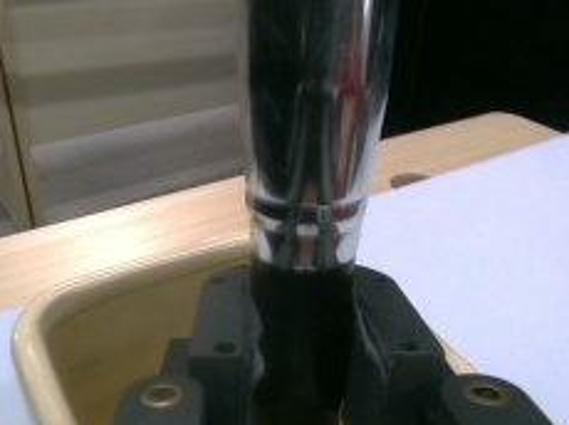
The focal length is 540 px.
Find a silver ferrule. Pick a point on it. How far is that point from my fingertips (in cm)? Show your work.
Where the fingertips would meet: pixel (289, 312), depth ≈ 11.4 cm
Silver ferrule: pixel (317, 35), depth ≈ 6.5 cm
Ahead = object depth − fingertip depth = 6.5 − 11.4 = -4.9 cm
Right of the fingertips ≈ -0.1 cm
Down from the fingertips ≈ -3.7 cm
Distance = √(ahead² + right² + down²) = √((-4.9)² + (-0.1)² + (-3.7)²) = 6.1 cm
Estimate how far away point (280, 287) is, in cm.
8.5
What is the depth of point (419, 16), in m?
1.31
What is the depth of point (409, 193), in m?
0.40
